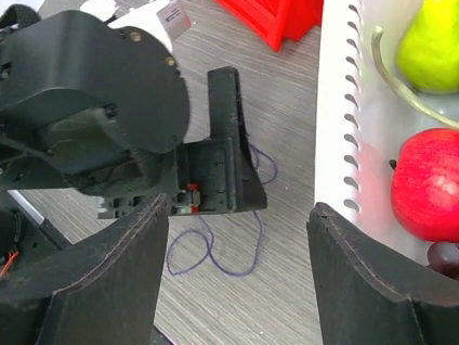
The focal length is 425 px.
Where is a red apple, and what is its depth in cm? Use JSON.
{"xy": [448, 181], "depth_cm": 25.5}
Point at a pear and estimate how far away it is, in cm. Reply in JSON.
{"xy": [443, 34], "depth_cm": 28.9}
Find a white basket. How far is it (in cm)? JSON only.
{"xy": [340, 116], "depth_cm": 22.1}
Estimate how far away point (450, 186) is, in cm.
25.4
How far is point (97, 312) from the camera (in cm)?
8.2
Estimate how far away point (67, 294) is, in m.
0.068
